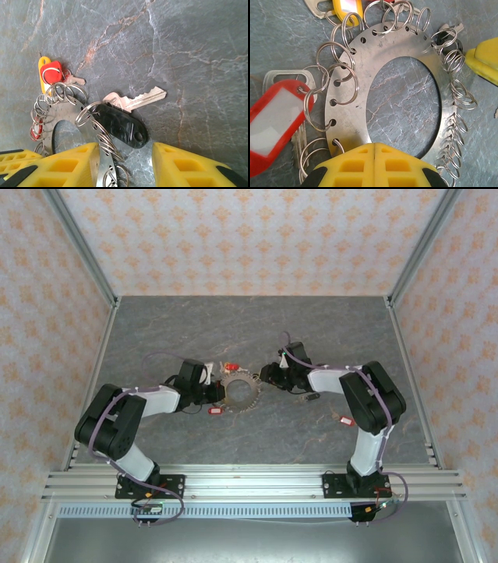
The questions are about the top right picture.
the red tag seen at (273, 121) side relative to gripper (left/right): left
